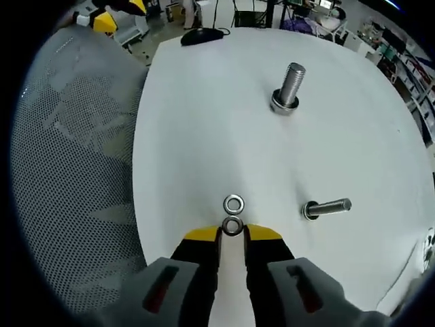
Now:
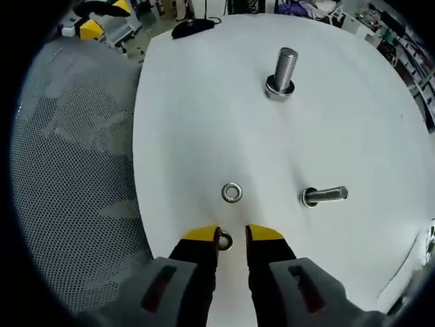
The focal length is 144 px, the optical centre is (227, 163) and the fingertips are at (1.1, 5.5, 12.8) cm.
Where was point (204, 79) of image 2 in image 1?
[210, 88]
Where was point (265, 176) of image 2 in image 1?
[267, 188]
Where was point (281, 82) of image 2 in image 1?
[287, 96]
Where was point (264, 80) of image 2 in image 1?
[269, 94]
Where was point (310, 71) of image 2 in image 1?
[314, 88]
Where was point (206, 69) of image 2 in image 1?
[214, 79]
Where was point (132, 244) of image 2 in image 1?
[124, 250]
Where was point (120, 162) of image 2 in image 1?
[117, 166]
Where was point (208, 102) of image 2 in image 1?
[213, 112]
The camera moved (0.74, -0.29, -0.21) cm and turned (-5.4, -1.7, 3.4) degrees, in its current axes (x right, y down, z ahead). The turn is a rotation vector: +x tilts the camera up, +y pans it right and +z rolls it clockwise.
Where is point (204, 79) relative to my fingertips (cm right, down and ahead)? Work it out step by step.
Match in image 1: (210, 88)
Lens distortion: too large to triangulate
Estimated depth: about 18.0 cm
Right of the camera: about -3.3 cm
Down from the camera: about -12.0 cm
From the fingertips = (right, down, depth) - fingertips = (-3.3, -12.0, 18.0) - (1.1, 5.5, 12.8) = (-4.4, -17.5, 5.2) cm
Is that point where the fingertips would close? no
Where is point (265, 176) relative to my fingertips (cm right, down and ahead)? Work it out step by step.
Match in image 1: (267, 188)
Lens distortion: small
With the camera's turn undone = (267, 188) rotated by (5.4, 1.7, -3.4) degrees = (272, 172)
Parallax in x = 272 - 265 = 7 px, too small to triangulate
Estimated depth: about 13.7 cm
Right of the camera = (x - centre x) * depth / focal length = (265 - 227) * 13.7 / 144 = 3.6 cm
Down from the camera = (y - centre y) * depth / focal length = (176 - 163) * 13.7 / 144 = 1.2 cm
From the fingertips = (right, down, depth) - fingertips = (3.6, 1.2, 13.7) - (1.1, 5.5, 12.8) = (2.5, -4.3, 0.9) cm
Is that point where the fingertips would close? no
